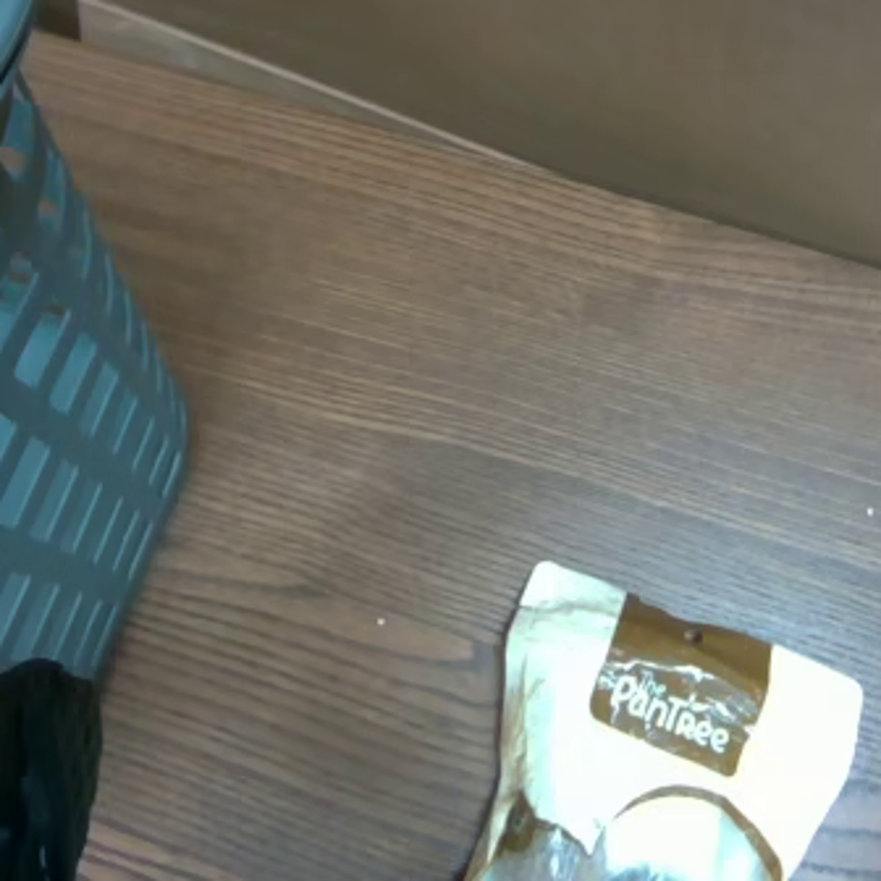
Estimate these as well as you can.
Q: Checking alignment with the packet at (677, 732): does the arm go left or right?
A: Right
Q: Need depth of the packet at (677, 732) from the camera. (Unit: meters)
A: 0.359 metres
